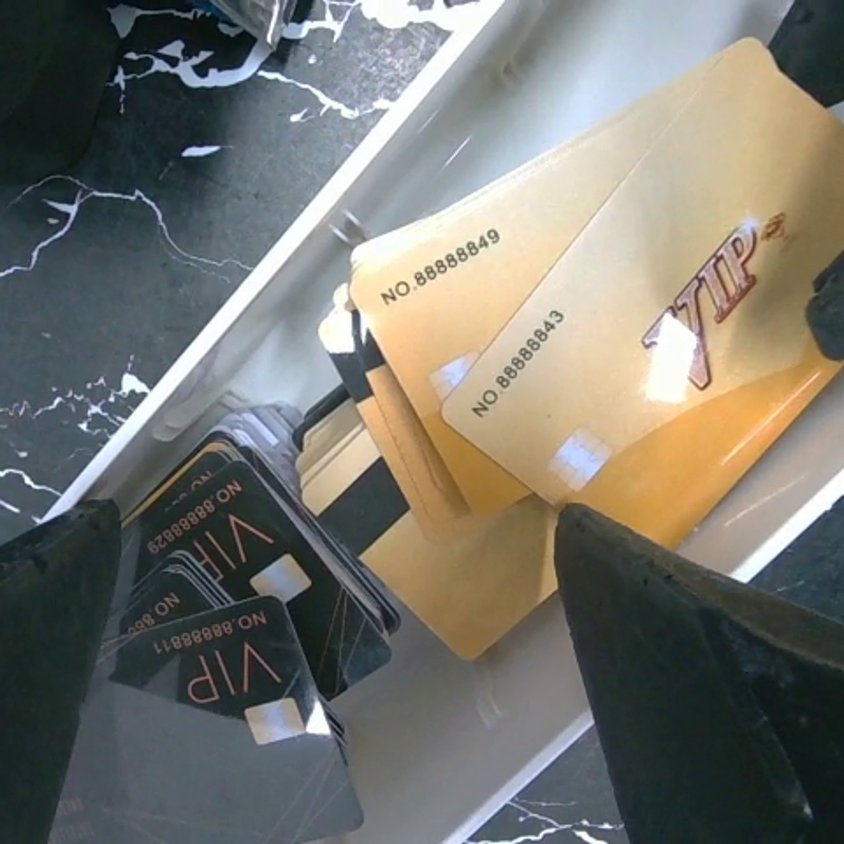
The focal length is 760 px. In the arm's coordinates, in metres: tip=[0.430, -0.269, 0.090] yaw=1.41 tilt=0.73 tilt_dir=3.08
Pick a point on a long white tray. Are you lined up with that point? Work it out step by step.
Long white tray: pixel (459, 725)
Spot straight below the gripper: (340, 500)
Error right in the picture ≈ 0.027 m
Error up in the picture ≈ -0.047 m
Picture right, in the arm's axes = (cos(yaw), sin(yaw)) = (cos(1.41), sin(1.41)) = (0.160, 0.987)
Picture up, in the arm's axes = (-sin(yaw), cos(yaw)) = (-0.987, 0.160)
Move = error right × picture right + error up × picture up = 0.027 × (0.160, 0.987) + (-0.047) × (-0.987, 0.160) = (0.051, 0.019) m
Goal = tip + move = (0.430, -0.269) + (0.051, 0.019) = (0.481, -0.250) m
Distance to move = √(0.051² + 0.019²) = 0.054 m
Lined up (within 0.02 m)? 0.054 ≥ 0.02, so no
